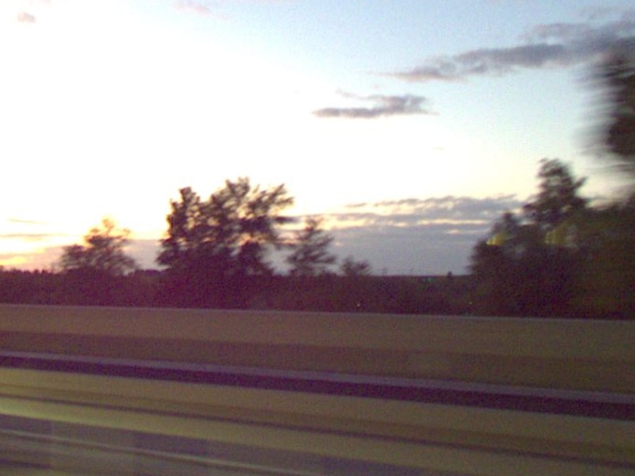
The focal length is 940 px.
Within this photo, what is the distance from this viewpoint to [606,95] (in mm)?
20316

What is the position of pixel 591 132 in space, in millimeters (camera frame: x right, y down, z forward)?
(4882, -1902, 19178)

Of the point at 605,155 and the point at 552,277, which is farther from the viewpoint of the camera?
the point at 552,277

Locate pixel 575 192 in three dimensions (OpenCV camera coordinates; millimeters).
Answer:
(20586, -3659, 85468)

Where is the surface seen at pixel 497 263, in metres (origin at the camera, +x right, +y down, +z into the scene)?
(13.66, 2.07, 80.29)

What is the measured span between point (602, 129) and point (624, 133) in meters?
1.83

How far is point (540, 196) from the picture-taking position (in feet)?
281

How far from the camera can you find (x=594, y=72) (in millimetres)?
19827

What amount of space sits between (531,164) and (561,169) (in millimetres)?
2311

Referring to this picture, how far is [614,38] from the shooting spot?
19.4 meters

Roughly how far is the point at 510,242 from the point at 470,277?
416cm

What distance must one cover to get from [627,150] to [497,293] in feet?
208

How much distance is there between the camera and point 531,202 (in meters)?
84.3

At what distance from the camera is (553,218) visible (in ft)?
272

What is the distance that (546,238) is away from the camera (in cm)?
7957

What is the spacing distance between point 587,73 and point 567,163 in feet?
223

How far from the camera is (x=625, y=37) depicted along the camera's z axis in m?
19.7

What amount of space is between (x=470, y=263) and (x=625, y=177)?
2476 inches

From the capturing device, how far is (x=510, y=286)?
78.9 m
